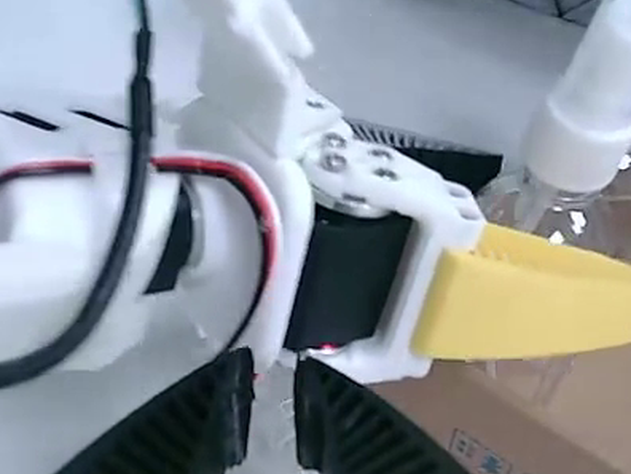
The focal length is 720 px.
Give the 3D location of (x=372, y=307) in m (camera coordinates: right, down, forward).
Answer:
(0.012, 0.014, 0.146)

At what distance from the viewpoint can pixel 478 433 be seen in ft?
0.665

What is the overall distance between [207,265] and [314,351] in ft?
0.094

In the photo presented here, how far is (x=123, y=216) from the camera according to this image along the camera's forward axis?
12.0cm

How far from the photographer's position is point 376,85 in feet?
1.404

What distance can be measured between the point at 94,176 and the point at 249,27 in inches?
1.48

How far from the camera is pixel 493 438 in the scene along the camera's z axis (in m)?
0.200

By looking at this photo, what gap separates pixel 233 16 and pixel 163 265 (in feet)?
0.156

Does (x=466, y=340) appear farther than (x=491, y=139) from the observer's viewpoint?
No

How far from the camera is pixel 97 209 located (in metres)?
0.123

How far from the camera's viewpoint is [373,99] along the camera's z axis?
0.416m

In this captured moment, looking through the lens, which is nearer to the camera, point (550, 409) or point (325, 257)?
point (325, 257)

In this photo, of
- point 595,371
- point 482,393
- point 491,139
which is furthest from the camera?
point 491,139

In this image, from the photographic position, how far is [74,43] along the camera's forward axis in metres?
0.438

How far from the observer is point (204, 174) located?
13.5cm

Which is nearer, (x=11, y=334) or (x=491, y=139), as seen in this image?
(x=11, y=334)

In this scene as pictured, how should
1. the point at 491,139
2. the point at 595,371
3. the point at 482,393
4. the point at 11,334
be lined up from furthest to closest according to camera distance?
the point at 491,139, the point at 595,371, the point at 482,393, the point at 11,334

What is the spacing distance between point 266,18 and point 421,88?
327 mm

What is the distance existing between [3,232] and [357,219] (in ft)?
0.201

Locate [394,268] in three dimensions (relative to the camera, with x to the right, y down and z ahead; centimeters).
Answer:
(1.6, 0.6, 14.3)

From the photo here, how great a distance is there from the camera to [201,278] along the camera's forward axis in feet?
0.476

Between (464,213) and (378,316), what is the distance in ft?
0.093

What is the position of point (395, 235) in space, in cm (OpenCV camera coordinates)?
(1.5, 0.0, 13.7)
